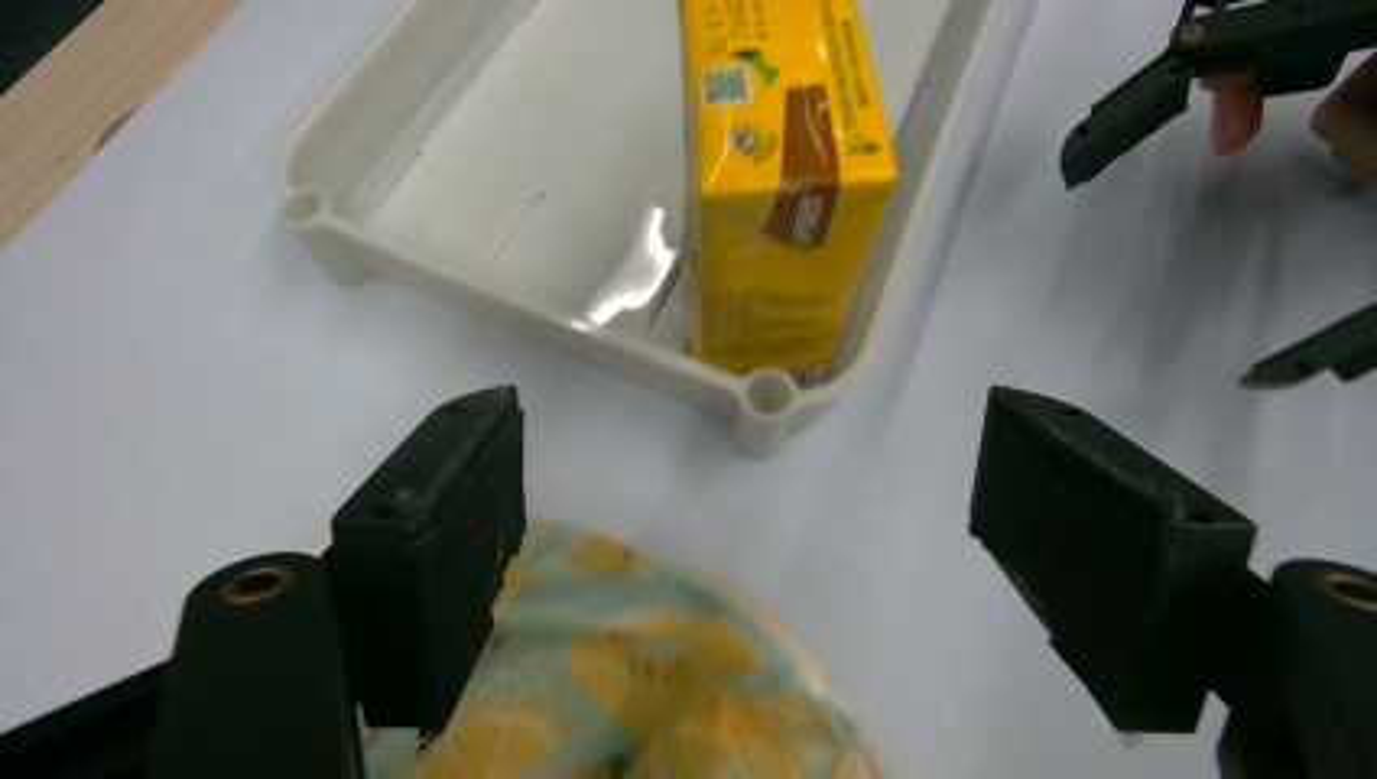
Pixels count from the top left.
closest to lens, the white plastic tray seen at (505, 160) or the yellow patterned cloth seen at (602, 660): the yellow patterned cloth
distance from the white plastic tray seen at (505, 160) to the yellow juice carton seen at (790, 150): 173 millimeters
